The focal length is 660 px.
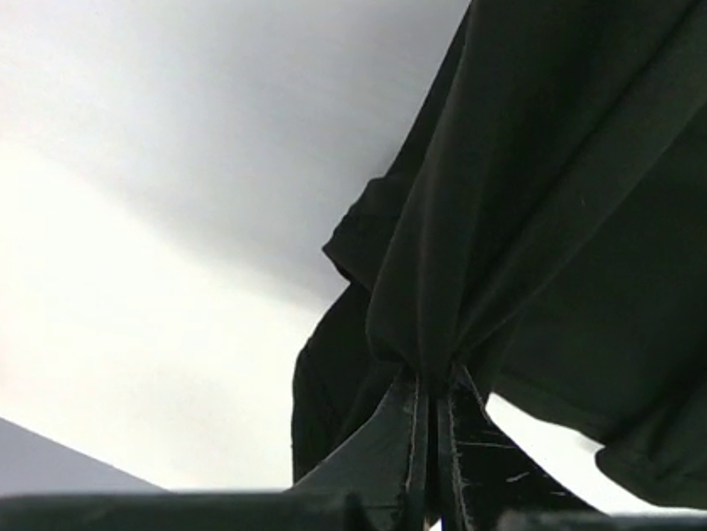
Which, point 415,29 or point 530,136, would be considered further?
point 415,29

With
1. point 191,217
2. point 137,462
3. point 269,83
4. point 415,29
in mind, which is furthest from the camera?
point 137,462

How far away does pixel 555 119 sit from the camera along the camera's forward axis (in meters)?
0.135

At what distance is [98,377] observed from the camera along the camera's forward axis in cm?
28.6

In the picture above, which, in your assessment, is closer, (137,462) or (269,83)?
(269,83)

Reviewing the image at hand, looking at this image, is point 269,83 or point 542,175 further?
point 269,83

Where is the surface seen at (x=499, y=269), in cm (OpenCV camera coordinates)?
(3.2, 0.1, 14.1)

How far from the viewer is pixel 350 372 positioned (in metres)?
0.218

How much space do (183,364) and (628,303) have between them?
0.168m

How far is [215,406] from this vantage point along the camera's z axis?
0.895ft

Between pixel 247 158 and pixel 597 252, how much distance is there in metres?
0.103

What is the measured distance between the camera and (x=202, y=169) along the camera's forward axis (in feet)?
0.675

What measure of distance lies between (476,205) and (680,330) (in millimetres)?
88

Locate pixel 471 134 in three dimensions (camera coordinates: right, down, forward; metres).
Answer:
(0.023, -0.026, 0.129)

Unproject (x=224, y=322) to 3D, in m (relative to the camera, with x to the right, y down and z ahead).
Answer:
(-0.045, 0.020, 0.242)

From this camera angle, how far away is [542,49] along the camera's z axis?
5.08 inches

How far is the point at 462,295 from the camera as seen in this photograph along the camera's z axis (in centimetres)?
14.1

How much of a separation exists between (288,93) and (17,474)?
0.938 ft

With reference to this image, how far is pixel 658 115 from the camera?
0.133m

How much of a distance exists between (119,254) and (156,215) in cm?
2.7

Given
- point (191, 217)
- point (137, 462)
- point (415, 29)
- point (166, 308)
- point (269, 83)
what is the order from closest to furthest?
1. point (415, 29)
2. point (269, 83)
3. point (191, 217)
4. point (166, 308)
5. point (137, 462)

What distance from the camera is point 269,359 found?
246 mm

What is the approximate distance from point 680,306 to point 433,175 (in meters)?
0.093
